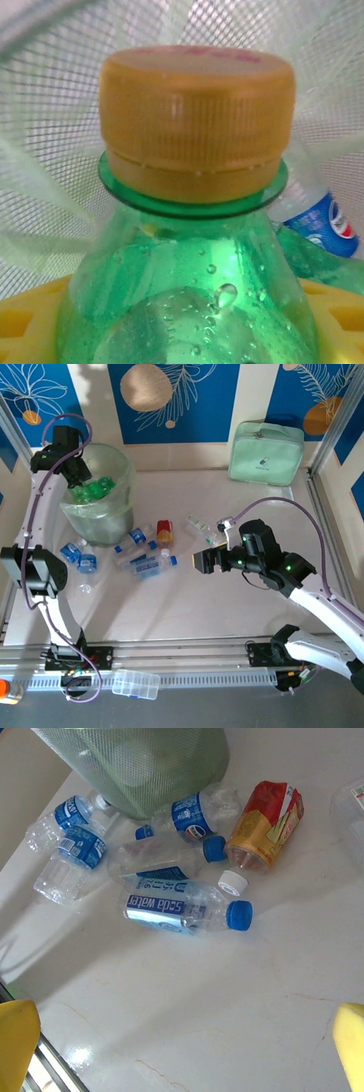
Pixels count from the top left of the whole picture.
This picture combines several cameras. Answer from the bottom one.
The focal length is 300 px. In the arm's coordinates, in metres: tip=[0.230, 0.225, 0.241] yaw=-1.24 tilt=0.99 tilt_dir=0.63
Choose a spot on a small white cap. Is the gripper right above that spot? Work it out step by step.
Small white cap: at (233, 882)
Going straight down, the gripper lands at: (284, 1043)
Gap right in the picture ≈ -0.027 m
Gap up in the picture ≈ 0.162 m
Picture right, in the arm's axes = (cos(yaw), sin(yaw)) = (cos(-1.24), sin(-1.24)) = (0.325, -0.946)
Picture up, in the arm's axes = (-sin(yaw), cos(yaw)) = (0.946, 0.325)
Move = gap right * picture right + gap up * picture up = -0.027 * (0.325, -0.946) + 0.162 * (0.946, 0.325) = (0.144, 0.078) m
Goal = tip + move = (0.230, 0.225) + (0.144, 0.078) = (0.374, 0.303) m
Length of the move = sqrt(0.144^2 + 0.078^2) = 0.164 m
Lined up (within 0.02 m)? 0.164 >= 0.02, so no
